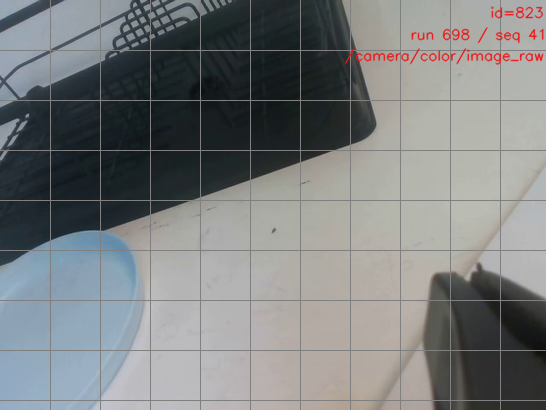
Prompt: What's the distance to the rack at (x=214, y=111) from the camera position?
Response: 18.4 in

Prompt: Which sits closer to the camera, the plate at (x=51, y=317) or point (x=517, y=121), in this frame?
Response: point (x=517, y=121)

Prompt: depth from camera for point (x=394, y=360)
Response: 10.1 in

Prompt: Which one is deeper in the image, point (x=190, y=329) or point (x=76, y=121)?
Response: point (x=76, y=121)

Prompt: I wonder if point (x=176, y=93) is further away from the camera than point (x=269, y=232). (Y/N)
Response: Y

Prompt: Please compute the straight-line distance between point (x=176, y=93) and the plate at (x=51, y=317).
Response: 9.8 in

